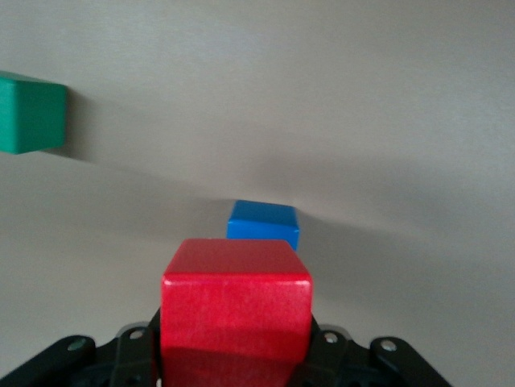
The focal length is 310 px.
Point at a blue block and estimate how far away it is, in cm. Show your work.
Location: (263, 225)
Opposite edges: (229, 217), (299, 229)
Size in pixels = sqrt((299 - 229)**2 + (229 - 217)**2) = 71 px
True size ~ 5.0 cm
Depth = focal length * true size / size in pixels = 310 * 5.0 / 71 = 21.8 cm
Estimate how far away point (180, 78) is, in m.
0.234
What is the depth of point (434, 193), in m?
0.248
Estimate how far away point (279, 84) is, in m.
0.232
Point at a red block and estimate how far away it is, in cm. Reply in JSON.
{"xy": [236, 306], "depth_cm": 10.5}
